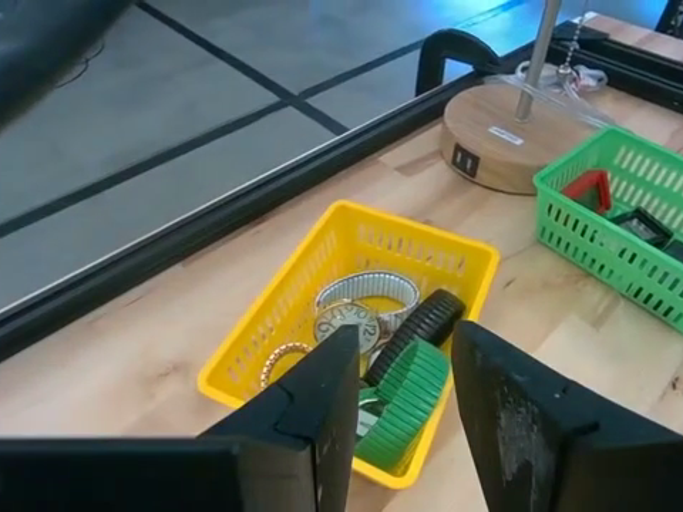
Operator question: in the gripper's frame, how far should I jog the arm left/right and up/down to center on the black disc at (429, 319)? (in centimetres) Right: 2.4 cm, then down: 6.6 cm
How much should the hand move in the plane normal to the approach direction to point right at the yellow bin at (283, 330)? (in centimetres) Left: 6.2 cm, then down: 7.9 cm
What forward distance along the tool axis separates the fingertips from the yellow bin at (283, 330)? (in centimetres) 15.0 cm
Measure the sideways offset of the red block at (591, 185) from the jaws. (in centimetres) Right: 16.4 cm
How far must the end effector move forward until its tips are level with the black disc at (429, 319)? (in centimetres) 14.0 cm
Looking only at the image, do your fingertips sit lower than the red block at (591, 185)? Yes
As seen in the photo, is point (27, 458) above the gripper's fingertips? No
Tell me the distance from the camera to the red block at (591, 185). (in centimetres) 36.1 cm
